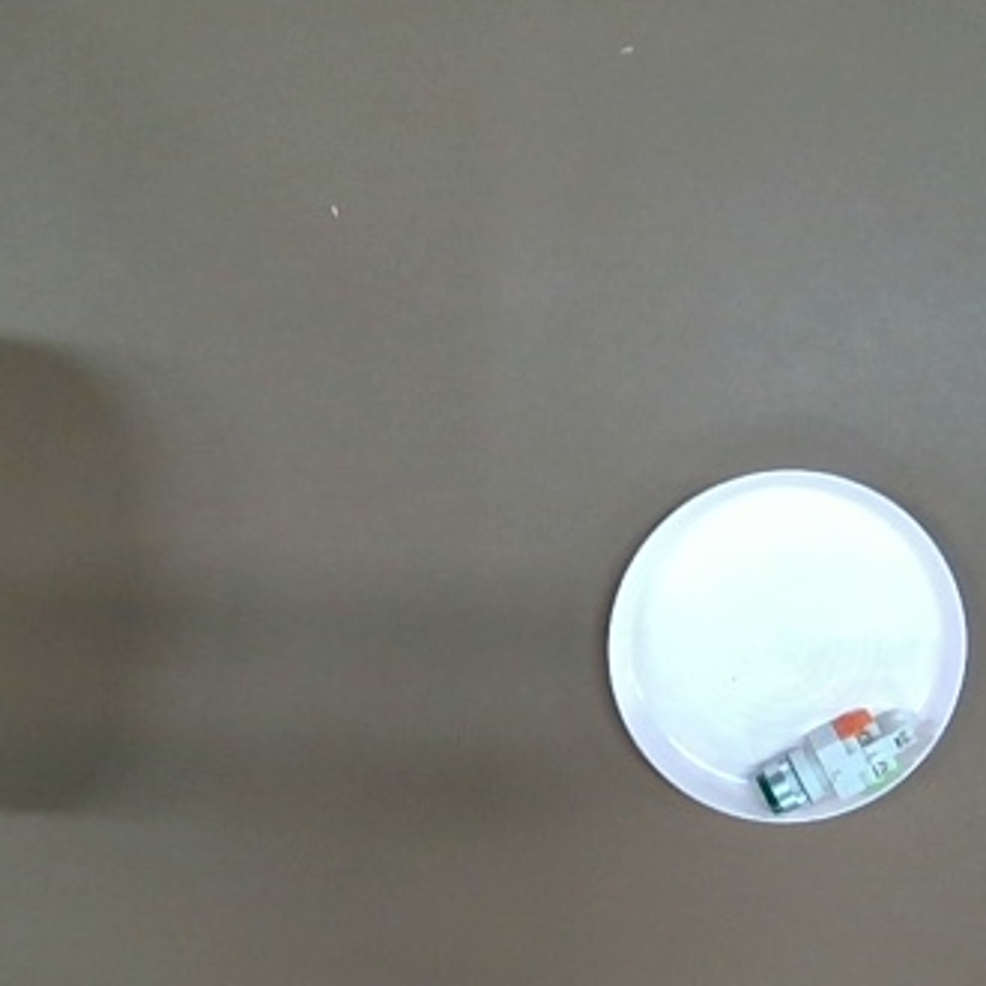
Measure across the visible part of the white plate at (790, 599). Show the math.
Physical size ≈ 18.3 cm
Edge pixels: (611, 646), (963, 646)
Size in pixels = 963 - 611 = 352 px
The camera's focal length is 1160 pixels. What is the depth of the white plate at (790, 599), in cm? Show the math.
Depth = focal length * physical size / size in pixels = 1160 * 18.3 / 352 = 60.3 cm
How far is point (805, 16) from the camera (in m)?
0.566
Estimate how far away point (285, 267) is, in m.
0.594
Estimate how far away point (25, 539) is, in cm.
62.1
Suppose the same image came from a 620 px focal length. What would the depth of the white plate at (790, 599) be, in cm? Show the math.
Depth = focal length * physical size / size in pixels = 620 * 18.3 / 352 = 32.2 cm
